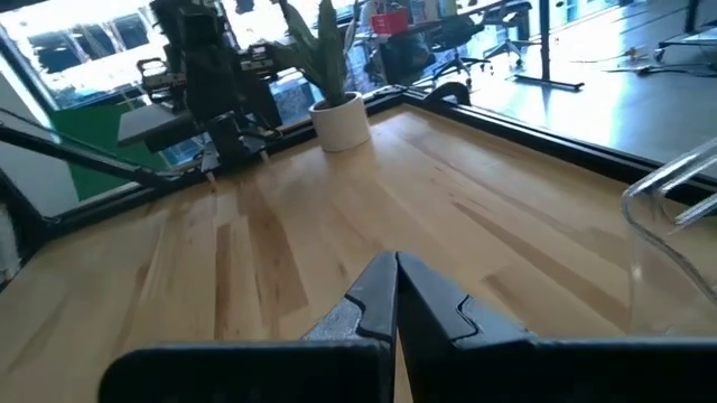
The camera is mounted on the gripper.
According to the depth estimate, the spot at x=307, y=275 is 35 cm from the camera.
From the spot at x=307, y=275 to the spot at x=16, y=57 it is 331 cm.
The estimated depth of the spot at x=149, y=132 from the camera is 93 cm.
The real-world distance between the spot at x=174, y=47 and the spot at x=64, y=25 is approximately 302 cm.
